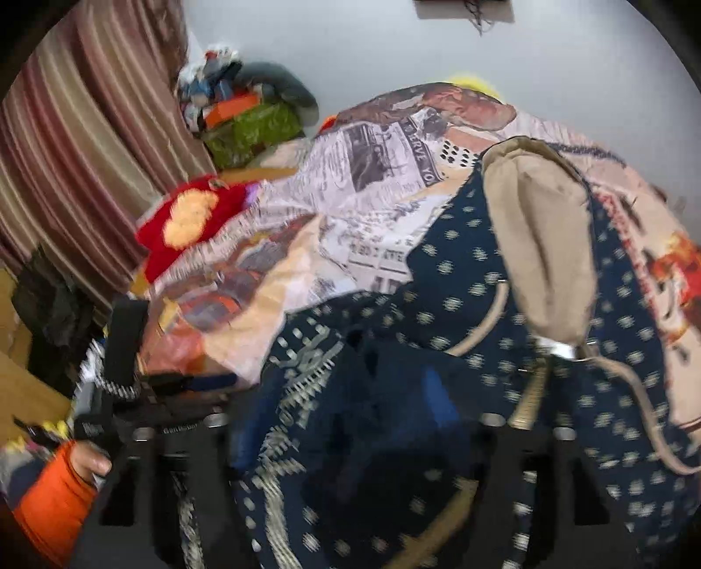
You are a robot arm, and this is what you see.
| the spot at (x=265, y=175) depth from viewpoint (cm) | 71 |
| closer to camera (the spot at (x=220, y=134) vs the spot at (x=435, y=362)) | spot at (x=435, y=362) |
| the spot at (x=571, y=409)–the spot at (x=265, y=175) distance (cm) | 84 |
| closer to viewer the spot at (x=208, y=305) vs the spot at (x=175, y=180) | spot at (x=208, y=305) |
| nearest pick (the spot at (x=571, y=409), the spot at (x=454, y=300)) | spot at (x=571, y=409) |
